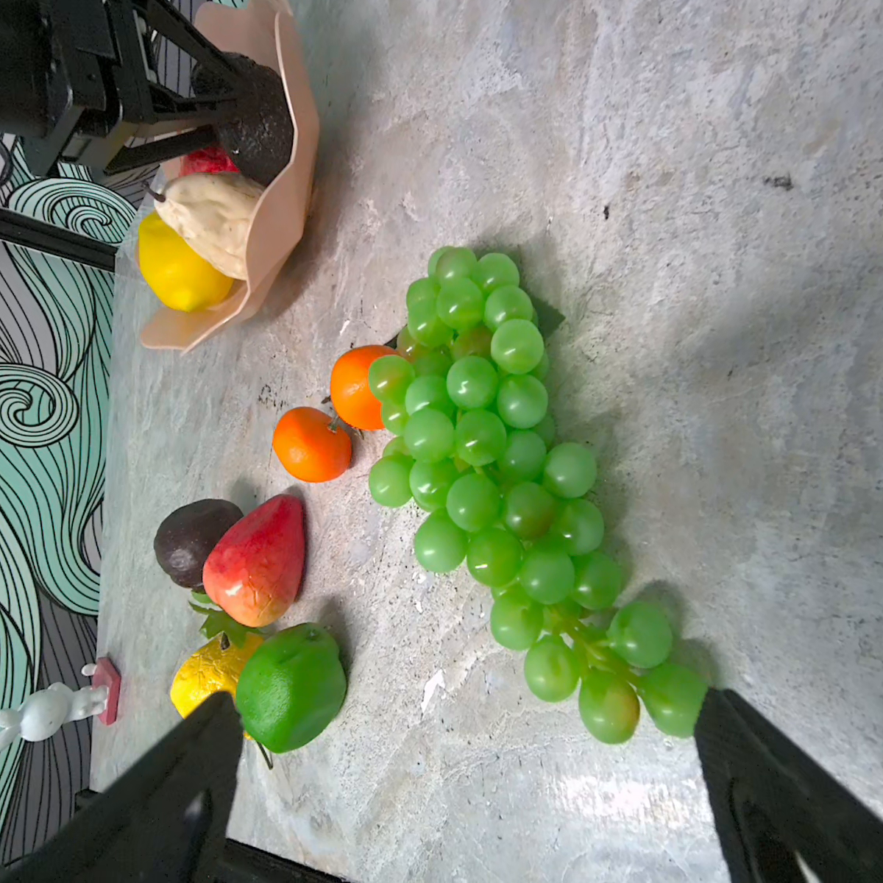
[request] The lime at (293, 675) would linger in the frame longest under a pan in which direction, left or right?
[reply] left
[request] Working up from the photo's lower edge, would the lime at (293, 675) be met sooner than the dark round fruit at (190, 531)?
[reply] yes
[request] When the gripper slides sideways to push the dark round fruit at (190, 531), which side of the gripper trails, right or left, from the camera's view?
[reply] right
